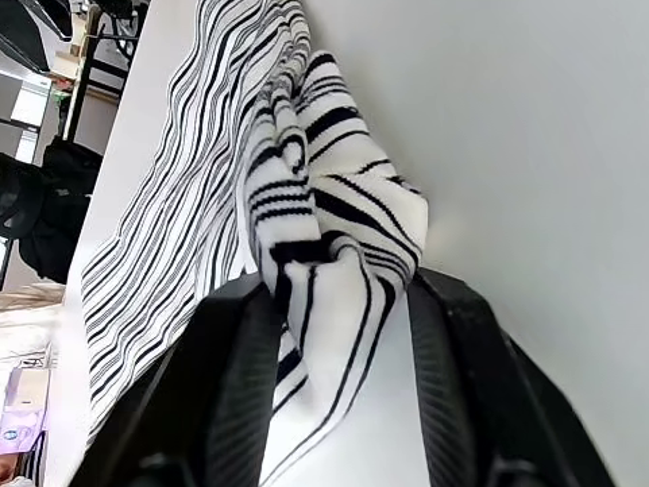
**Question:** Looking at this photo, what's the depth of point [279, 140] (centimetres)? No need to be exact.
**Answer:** ~11 centimetres

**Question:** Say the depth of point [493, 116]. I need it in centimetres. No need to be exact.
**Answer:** ~10 centimetres

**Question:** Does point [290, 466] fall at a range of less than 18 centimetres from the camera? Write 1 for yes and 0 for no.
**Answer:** 1

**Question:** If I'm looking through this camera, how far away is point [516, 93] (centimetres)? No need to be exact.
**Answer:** ~9 centimetres

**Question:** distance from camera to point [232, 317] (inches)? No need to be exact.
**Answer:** ~3 inches

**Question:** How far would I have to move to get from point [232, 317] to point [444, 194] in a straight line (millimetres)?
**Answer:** ~58 millimetres

